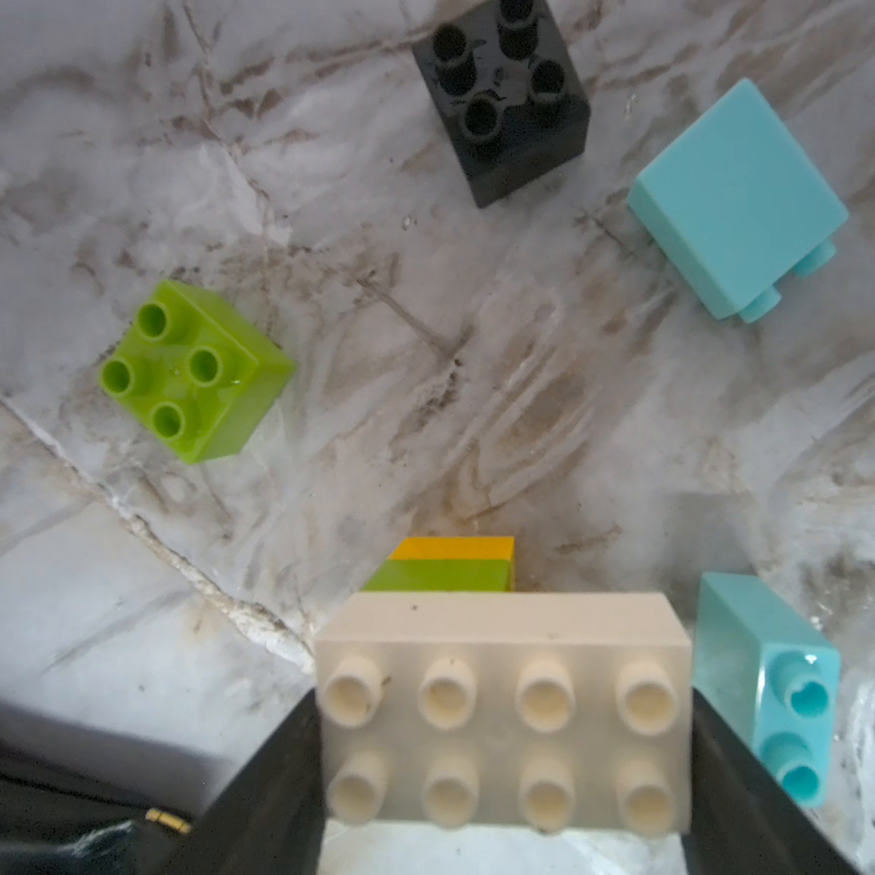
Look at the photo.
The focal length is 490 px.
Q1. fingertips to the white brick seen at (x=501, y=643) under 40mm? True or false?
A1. true

